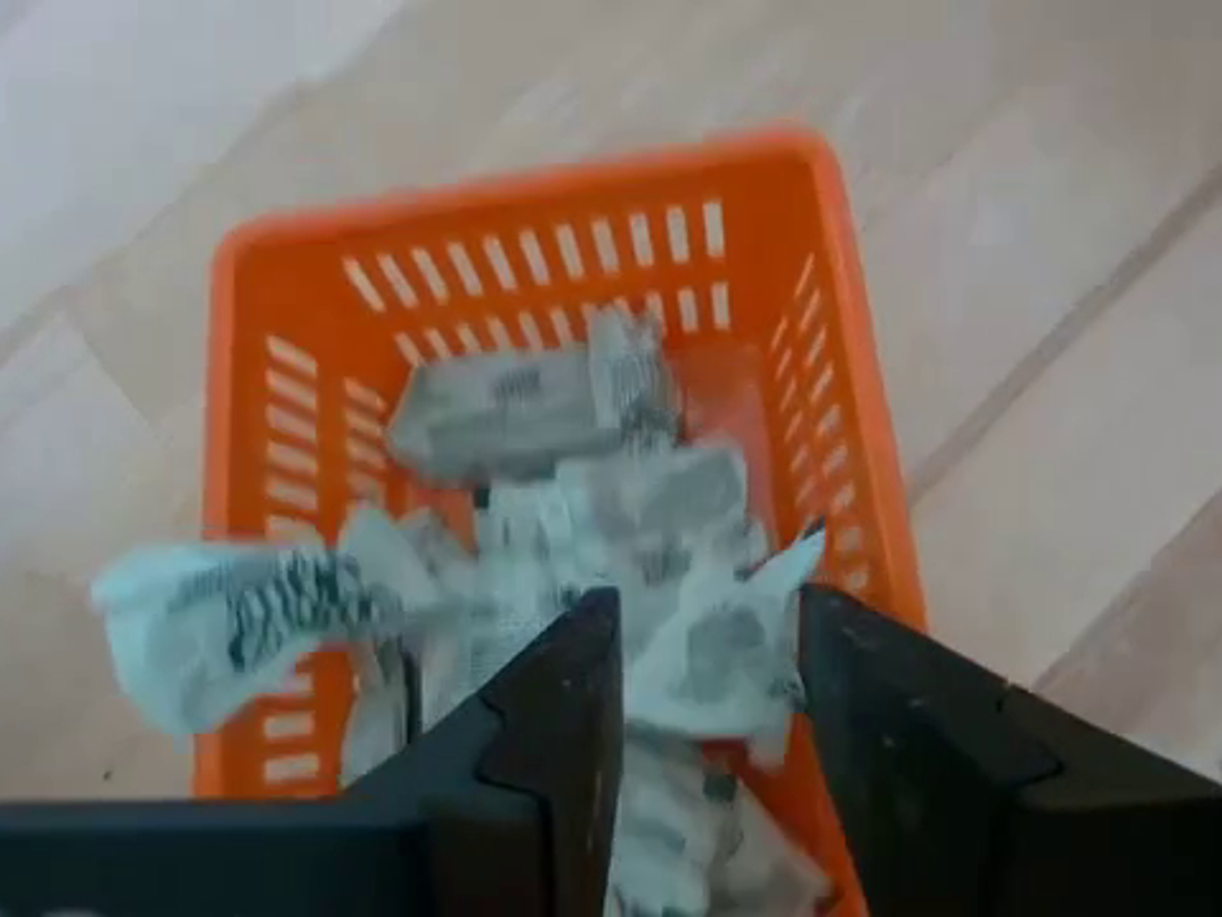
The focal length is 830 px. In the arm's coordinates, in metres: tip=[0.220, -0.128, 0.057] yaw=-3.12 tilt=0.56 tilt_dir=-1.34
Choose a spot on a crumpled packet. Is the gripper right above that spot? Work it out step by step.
Crumpled packet: at (698, 638)
Going straight down, the gripper lands at: (713, 616)
Gap right in the image ~ -0.002 m
Gap up in the image ~ -0.003 m
Image right, in the arm's axes = (cos(yaw), sin(yaw)) = (cos(-3.12), sin(-3.12)) = (-1.000, -0.022)
Image up, in the arm's axes = (-sin(yaw), cos(yaw)) = (0.022, -1.000)
Move = gap right * image right + gap up * image up = -0.002 * (-1.000, -0.022) + (-0.003) * (0.022, -1.000) = (0.002, 0.003) m
Goal = tip + move = (0.220, -0.128) + (0.002, 0.003) = (0.222, -0.125) m
Distance to move = sqrt(0.002**2 + 0.003**2) = 0.004 m
Lined up (within 0.02 m)? 0.004 < 0.02, so yes
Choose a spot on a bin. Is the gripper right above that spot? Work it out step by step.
Bin: at (810, 408)
Going straight down, the gripper lands at: (713, 616)
Gap right in the image ~ 0.019 m
Gap up in the image ~ 0.039 m
Image right, in the arm's axes = (cos(yaw), sin(yaw)) = (cos(-3.12), sin(-3.12)) = (-1.000, -0.022)
Image up, in the arm's axes = (-sin(yaw), cos(yaw)) = (0.022, -1.000)
Move = gap right * image right + gap up * image up = 0.019 * (-1.000, -0.022) + 0.039 * (0.022, -1.000) = (-0.018, -0.039) m
Goal = tip + move = (0.220, -0.128) + (-0.018, -0.039) = (0.202, -0.167) m
Distance to move = sqrt((-0.018)**2 + (-0.039)**2) = 0.043 m
Lined up (within 0.02 m)? 0.043 >= 0.02, so no
